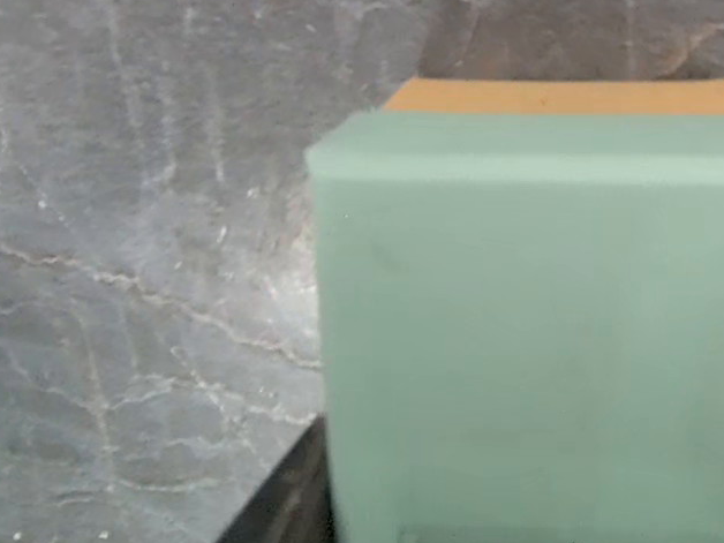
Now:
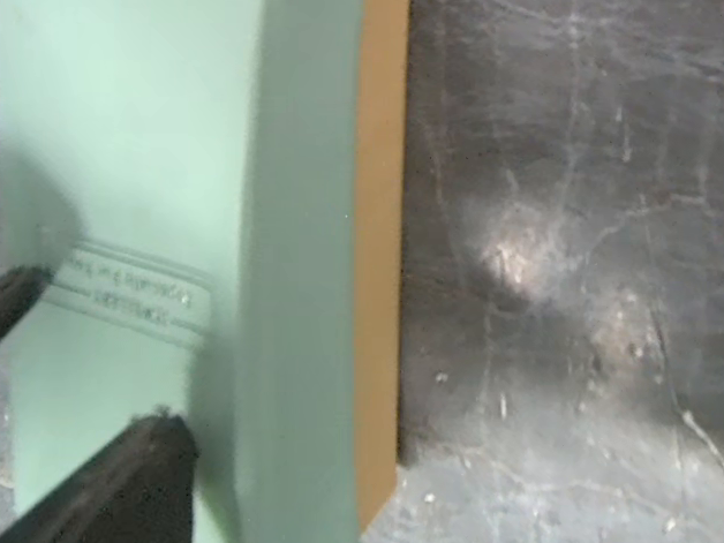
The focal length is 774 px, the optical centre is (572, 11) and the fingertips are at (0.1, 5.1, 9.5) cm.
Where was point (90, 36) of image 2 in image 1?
[504, 269]
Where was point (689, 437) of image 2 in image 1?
out of view
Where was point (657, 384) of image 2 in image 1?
out of view
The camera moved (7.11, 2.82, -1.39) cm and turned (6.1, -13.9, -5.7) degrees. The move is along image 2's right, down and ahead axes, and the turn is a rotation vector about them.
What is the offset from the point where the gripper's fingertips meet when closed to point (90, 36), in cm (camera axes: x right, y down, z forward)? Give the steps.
In image 1: (504, 269)
Lens distortion: small
Without the rotation = (504, 269) rotated by (-6.1, 13.9, 5.7) degrees = (663, 367)
Shift in x = 663 − 90 = 573 px
Pixels from centre = 663 − 572 = 91 px
Depth = (focal length × move right − pixels from centre × move ahead) ÷ shift = (774 × 7.11 − 91 × (-1.39)) ÷ 573 = (5503.14 − (-126.49)) ÷ 573 = 5629.63 ÷ 573 = 9.8 cm
Right of the camera = (x − centre x) × depth ÷ focal length = (90 − 572) × 9.8 ÷ 774 = -6.1 cm
Down from the camera = (y − centre y) × depth ÷ focal length = (36 − 11) × 9.8 ÷ 774 = 0.3 cm
Offset = (right, down, depth) − fingertips = (-6.1, 0.3, 9.8) − (0.1, 5.1, 9.5) = (-6.2, -4.8, 0.3) cm
Would the fingertips close on that exact spot? no
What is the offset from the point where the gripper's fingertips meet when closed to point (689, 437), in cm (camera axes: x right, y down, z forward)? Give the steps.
In image 1: out of view, so can't triangulate
Estimated depth ≈ 10.8 cm
Right of the camera ≈ 1.6 cm
Down from the camera ≈ 5.5 cm
Offset = (right, down, depth) − fingertips = (1.6, 5.5, 10.8) − (0.1, 5.1, 9.5) = (1.5, 0.4, 1.3) cm
Would the fingertips close on that exact spot? maybe
